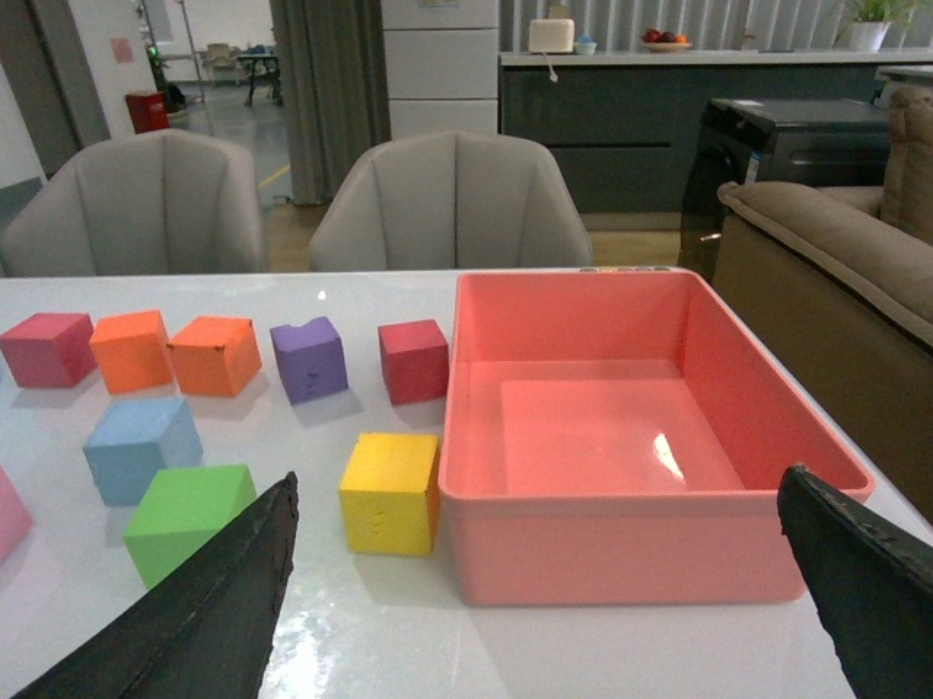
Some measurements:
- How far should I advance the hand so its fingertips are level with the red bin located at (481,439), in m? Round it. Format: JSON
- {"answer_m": 0.35}
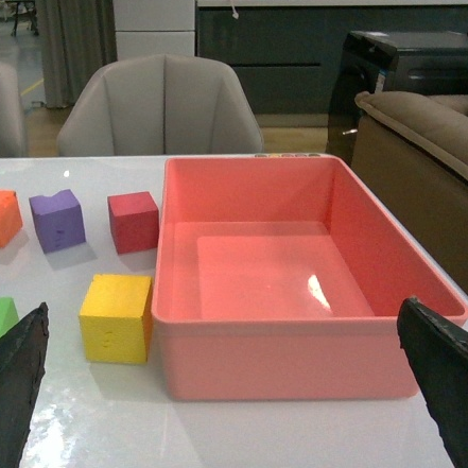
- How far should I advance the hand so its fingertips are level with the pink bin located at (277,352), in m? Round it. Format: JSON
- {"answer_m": 0.16}
